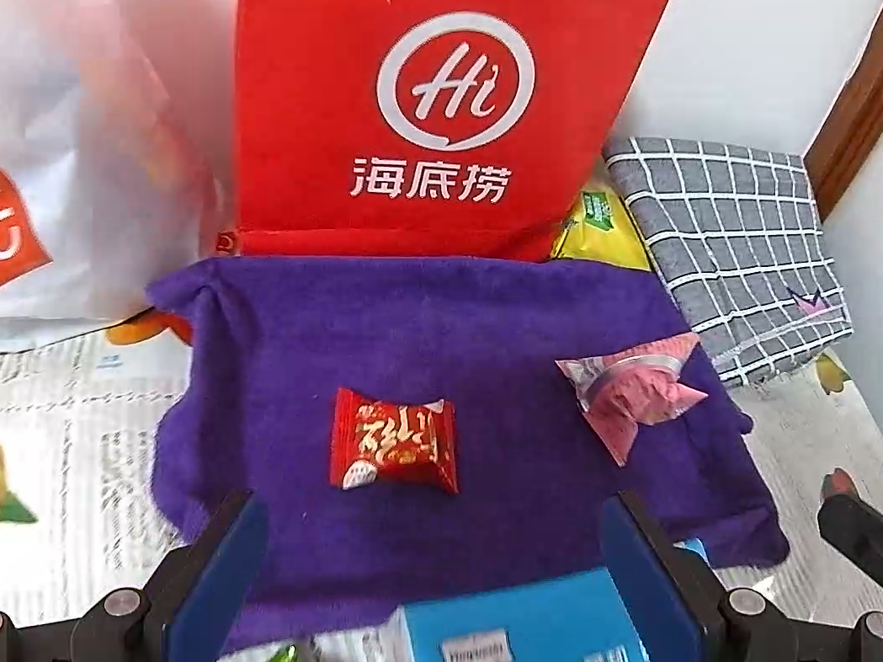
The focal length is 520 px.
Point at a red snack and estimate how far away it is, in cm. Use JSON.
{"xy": [393, 441], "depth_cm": 25.7}
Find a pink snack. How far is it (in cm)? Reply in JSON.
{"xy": [629, 387], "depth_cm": 28.5}
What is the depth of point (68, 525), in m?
0.208
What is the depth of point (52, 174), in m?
0.175
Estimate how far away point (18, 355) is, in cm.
25.5
